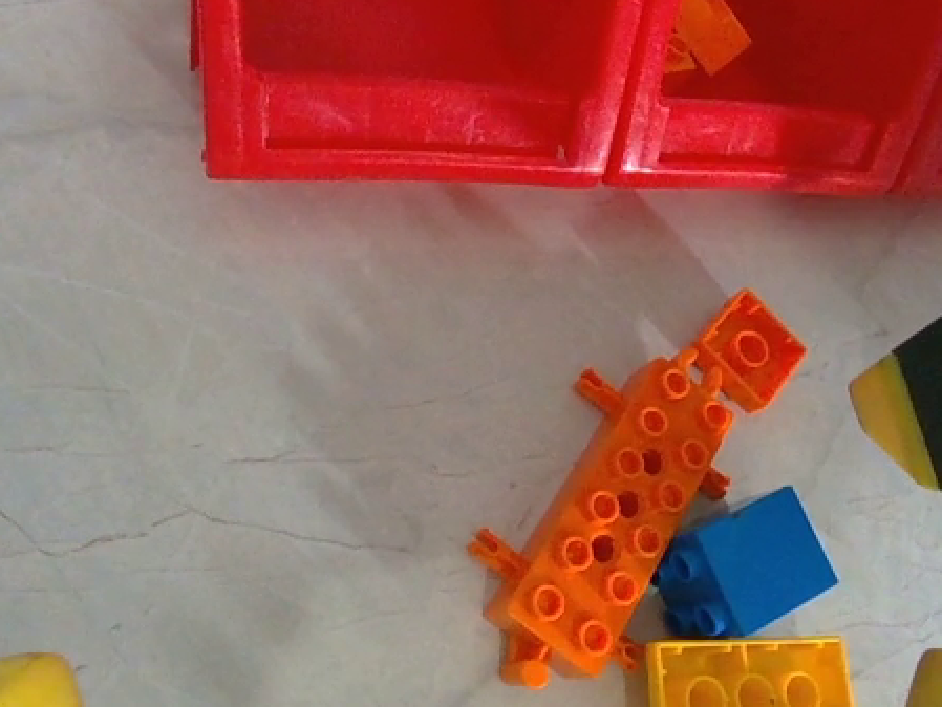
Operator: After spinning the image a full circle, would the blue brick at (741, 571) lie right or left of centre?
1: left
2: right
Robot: 2
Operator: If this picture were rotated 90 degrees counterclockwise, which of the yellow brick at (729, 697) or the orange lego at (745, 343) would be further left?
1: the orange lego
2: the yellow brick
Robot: 1
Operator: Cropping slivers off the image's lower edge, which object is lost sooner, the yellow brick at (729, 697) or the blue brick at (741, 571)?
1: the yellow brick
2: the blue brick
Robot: 1
